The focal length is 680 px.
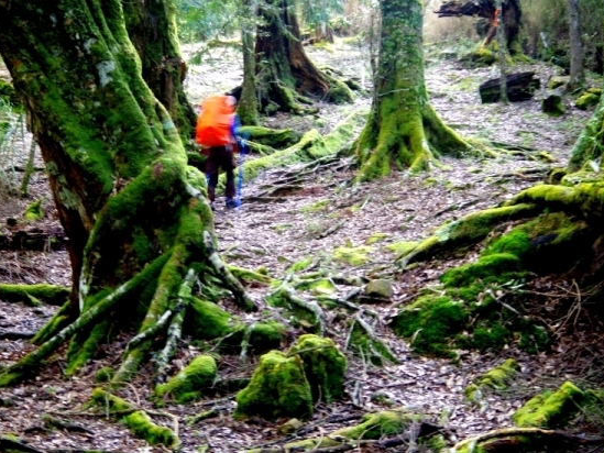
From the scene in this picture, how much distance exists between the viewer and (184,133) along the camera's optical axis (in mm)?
14912

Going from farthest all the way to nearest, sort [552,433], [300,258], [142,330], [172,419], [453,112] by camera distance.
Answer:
[453,112] > [300,258] > [142,330] > [172,419] > [552,433]

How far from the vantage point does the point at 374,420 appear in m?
5.17

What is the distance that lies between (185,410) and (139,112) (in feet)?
10.8

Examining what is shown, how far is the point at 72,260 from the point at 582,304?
210 inches

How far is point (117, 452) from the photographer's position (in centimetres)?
480

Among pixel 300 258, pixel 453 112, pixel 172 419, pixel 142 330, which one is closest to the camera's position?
pixel 172 419

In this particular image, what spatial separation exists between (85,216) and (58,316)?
127 cm

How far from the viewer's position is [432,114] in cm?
1390

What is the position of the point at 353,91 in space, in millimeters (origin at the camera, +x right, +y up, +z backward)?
(1880, 4904, -24910)

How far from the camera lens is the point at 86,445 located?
492 centimetres

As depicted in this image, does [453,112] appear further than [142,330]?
Yes

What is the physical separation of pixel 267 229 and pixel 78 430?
23.3 ft

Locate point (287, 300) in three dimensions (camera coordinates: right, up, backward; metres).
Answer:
(-0.15, -0.79, -7.29)

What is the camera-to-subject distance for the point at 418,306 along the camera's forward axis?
7.15 m

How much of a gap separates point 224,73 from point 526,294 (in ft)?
74.8

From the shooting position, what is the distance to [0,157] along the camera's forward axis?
538 inches

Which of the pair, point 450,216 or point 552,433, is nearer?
point 552,433

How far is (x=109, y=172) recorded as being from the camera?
710cm

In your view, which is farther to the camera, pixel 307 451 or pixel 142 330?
pixel 142 330

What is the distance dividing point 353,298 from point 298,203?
5885 mm

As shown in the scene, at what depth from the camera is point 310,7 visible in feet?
75.6

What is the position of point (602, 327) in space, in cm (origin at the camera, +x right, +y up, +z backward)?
(263, -88, -603)
